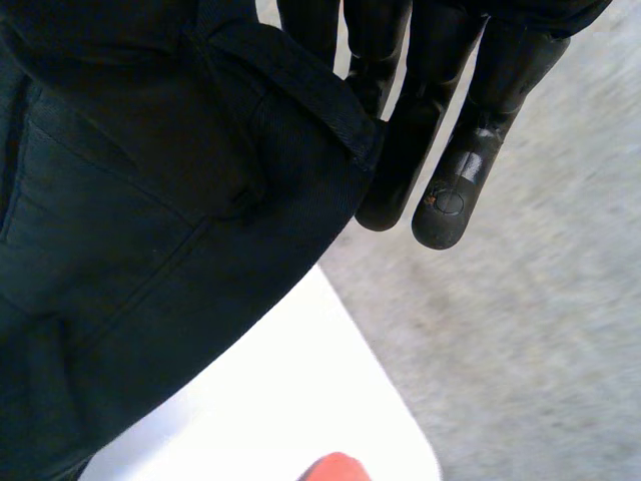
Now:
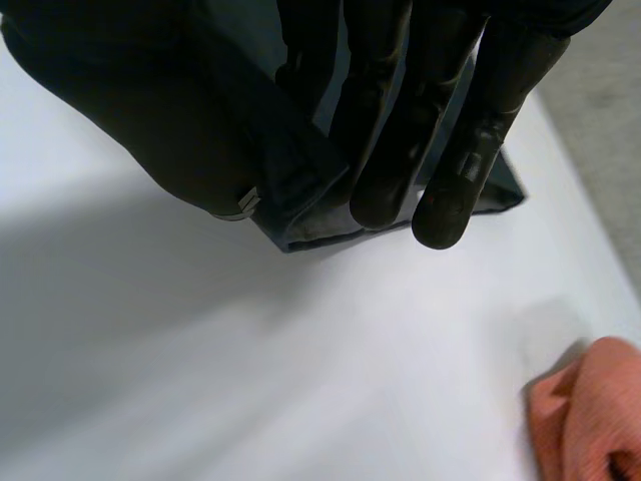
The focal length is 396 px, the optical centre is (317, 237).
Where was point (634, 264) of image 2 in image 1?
[390, 367]
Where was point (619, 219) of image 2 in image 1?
[373, 332]
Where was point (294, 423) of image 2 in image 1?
out of view
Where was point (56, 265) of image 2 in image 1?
out of view
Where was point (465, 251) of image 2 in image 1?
[188, 405]
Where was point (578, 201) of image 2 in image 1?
[337, 323]
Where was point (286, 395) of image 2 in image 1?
out of view
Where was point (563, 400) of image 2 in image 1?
out of view
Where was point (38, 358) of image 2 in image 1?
out of view
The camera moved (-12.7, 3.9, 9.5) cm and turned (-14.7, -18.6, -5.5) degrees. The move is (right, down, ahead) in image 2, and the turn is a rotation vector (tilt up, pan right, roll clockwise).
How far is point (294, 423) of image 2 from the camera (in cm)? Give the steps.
Same point in image 1: out of view, so can't triangulate
Depth by eye ≈ 19.3 cm
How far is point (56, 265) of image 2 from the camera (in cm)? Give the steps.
Same point in image 1: out of view, so can't triangulate
Depth by eye ≈ 15.7 cm
